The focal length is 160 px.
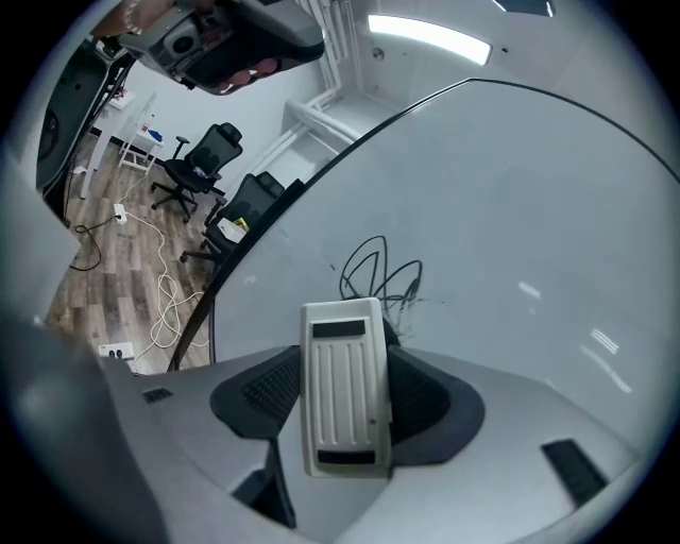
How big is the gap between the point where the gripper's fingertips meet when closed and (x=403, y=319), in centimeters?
5.5

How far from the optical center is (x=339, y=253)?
0.170 m

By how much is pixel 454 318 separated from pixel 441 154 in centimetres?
19.4

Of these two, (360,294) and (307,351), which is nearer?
(307,351)

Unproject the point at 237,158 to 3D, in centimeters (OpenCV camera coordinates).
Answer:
(-177.0, -188.8, 208.3)

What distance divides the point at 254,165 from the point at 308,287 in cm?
305.0

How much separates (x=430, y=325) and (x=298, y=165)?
9.415ft

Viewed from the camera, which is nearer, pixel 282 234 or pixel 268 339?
pixel 268 339

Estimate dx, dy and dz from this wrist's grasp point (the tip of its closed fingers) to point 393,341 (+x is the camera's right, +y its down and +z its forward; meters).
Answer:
(0.043, -0.002, 0.002)

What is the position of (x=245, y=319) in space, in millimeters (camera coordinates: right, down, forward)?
(-145, 71, 214)

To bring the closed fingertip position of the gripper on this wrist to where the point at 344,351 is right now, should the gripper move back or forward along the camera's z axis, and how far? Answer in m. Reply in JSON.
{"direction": "back", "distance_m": 0.020}

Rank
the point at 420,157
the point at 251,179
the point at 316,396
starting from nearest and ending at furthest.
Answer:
the point at 316,396
the point at 420,157
the point at 251,179

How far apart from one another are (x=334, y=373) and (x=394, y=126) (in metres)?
0.369

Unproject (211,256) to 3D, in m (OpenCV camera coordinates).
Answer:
(-1.220, -0.140, 1.253)

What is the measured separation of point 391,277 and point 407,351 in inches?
2.51

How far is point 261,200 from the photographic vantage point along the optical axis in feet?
4.973

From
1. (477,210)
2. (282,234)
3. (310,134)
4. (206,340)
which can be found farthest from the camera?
(310,134)

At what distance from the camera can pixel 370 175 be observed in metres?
0.203

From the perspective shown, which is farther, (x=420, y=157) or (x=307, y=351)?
(x=420, y=157)

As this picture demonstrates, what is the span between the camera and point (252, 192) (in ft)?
4.651

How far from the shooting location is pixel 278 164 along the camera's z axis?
89.19 inches

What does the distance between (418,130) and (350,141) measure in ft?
6.628

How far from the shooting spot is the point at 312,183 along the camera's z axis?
0.268 meters

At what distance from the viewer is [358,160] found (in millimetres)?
233

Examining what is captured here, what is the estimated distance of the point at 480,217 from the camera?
0.361ft

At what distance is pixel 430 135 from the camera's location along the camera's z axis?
0.589 ft

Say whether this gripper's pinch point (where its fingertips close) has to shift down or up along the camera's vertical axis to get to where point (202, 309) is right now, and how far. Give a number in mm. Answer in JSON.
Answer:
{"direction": "down", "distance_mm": 45}
